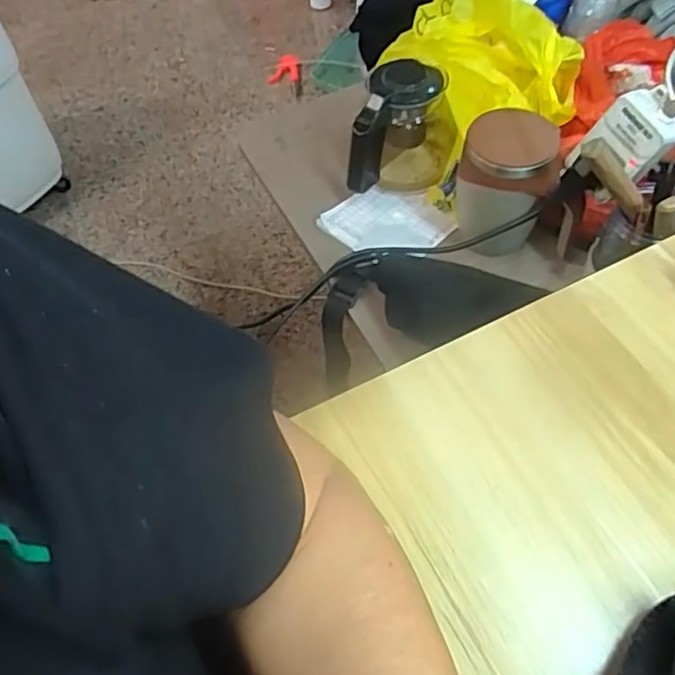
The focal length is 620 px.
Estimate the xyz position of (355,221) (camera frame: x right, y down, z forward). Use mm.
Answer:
(21, -135, 722)

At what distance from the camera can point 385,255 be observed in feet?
2.17

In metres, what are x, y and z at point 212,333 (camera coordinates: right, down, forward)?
(-0.049, -0.001, 0.241)

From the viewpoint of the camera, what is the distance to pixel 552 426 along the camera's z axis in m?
0.39

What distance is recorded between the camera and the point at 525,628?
319 millimetres

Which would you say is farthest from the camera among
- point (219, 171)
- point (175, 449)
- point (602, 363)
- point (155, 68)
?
point (155, 68)

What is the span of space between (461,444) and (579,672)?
0.436 ft

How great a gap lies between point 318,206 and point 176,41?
1.46 m

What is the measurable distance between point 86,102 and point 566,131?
148.9 centimetres

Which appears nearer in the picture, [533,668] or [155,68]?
[533,668]

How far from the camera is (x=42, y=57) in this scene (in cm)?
187.6

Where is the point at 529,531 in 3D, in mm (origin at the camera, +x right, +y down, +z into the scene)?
(109, 109, 350)

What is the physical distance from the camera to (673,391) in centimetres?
39.0

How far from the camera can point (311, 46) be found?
1.78 metres

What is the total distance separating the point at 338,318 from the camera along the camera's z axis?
2.184 ft

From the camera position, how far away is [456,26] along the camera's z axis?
70.1cm

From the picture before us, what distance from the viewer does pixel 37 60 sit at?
6.137ft

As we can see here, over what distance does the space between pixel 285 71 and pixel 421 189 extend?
1.19m

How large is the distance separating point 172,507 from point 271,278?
1218mm

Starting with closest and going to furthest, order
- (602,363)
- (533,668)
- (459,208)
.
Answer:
(533,668), (602,363), (459,208)

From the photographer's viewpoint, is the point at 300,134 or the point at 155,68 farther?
the point at 155,68

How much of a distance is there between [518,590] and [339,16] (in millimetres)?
1933

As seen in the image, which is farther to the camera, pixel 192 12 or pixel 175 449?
pixel 192 12
